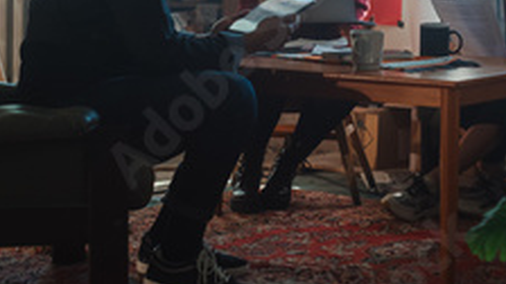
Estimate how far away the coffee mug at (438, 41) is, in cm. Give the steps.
Endpoints: (419, 40), (463, 40)
Physical size: about 12.1 cm
Size in pixels = 463 - 419 = 44 px
Focal length: about 1170 px
Distance = focal length * physical size / size in pixels = 1170 * 12.1 / 44 = 321.8 cm
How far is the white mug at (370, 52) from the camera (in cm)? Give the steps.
Endpoints: (367, 28), (367, 71)
Physical size: about 10.7 cm
Size in pixels = 71 - 28 = 43 px
Distance = focal length * physical size / size in pixels = 1170 * 10.7 / 43 = 291.1 cm
